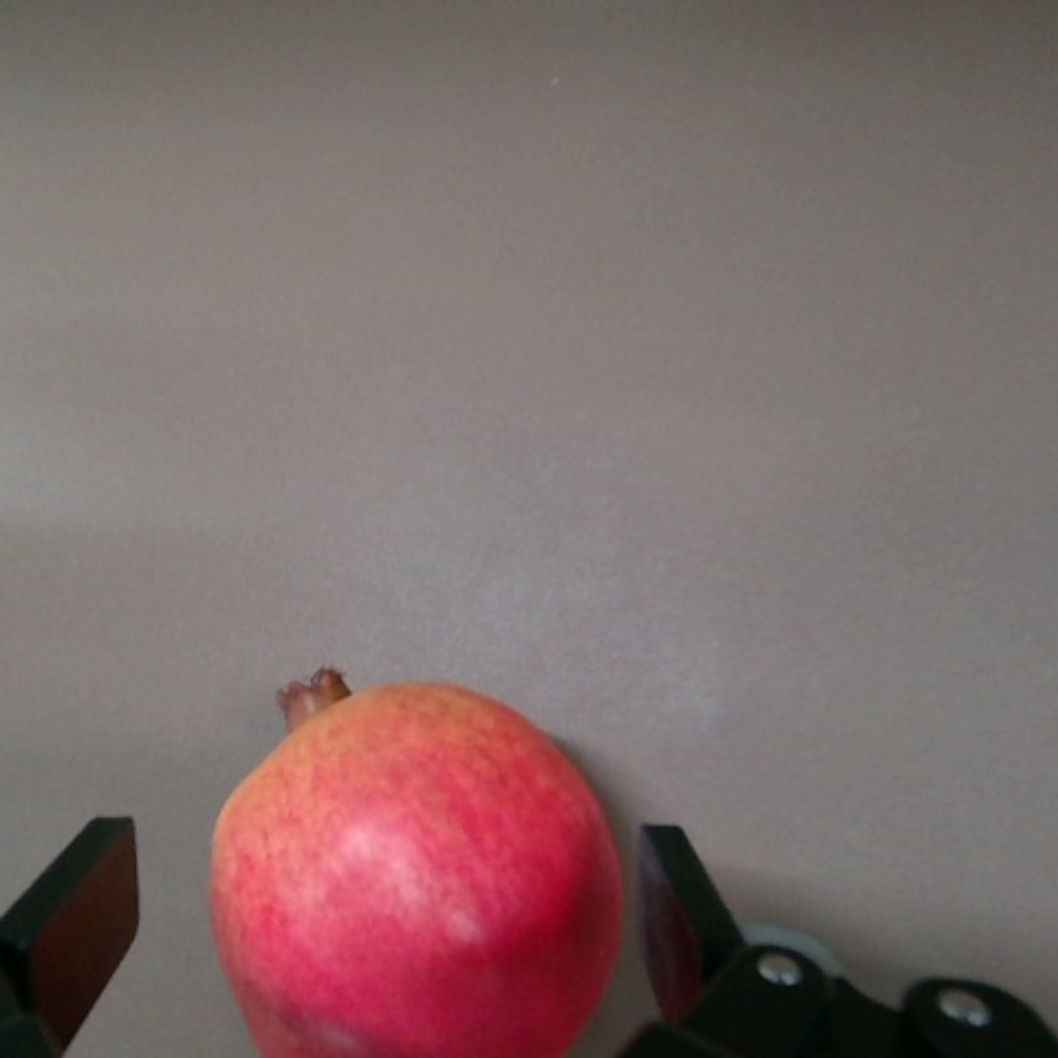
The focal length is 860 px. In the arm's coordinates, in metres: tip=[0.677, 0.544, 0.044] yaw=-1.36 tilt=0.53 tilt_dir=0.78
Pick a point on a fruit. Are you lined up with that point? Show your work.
Fruit: pixel (417, 871)
Going straight down, the gripper lands at: (394, 842)
Error right in the image ≈ 0.013 m
Error up in the image ≈ -0.004 m
Image right, in the arm's axes = (cos(yaw), sin(yaw)) = (cos(-1.36), sin(-1.36)) = (0.209, -0.978)
Image up, in the arm's axes = (-sin(yaw), cos(yaw)) = (0.978, 0.209)
Move = error right × image right + error up × image up = 0.013 × (0.209, -0.978) + (-0.004) × (0.978, 0.209) = (-0.001, -0.014) m
Target = tip + move = (0.677, 0.544) + (-0.001, -0.014) = (0.676, 0.530) m
Distance to move = √((-0.001)² + (-0.014)²) = 0.014 m
Lined up (within 0.02 m)? 0.014 < 0.02, so yes
